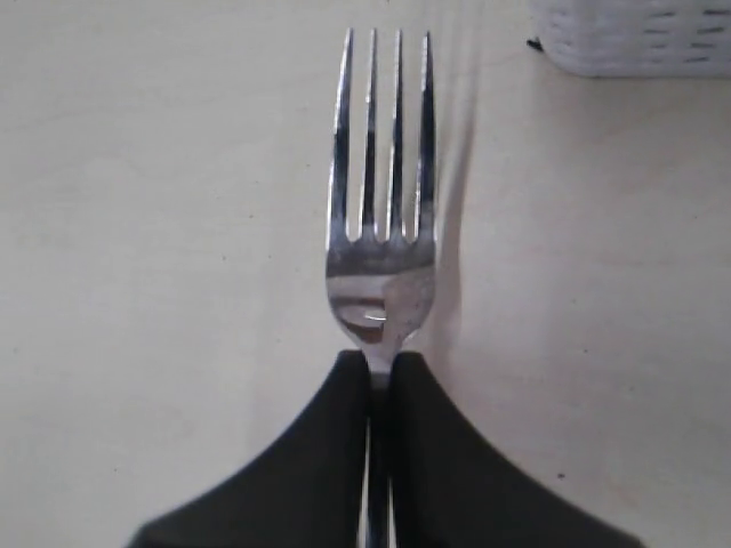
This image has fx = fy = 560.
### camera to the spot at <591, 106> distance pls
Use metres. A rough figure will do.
Somewhere near 0.15 m.

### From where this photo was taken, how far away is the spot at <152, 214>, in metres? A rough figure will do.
Roughly 0.19 m.

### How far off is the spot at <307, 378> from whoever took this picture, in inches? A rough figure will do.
Somewhere near 6 in.

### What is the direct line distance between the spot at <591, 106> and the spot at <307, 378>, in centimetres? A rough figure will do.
That's roughly 11 cm.

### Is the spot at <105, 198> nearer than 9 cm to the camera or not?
no

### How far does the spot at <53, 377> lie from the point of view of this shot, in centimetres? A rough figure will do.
Looks like 19 cm.

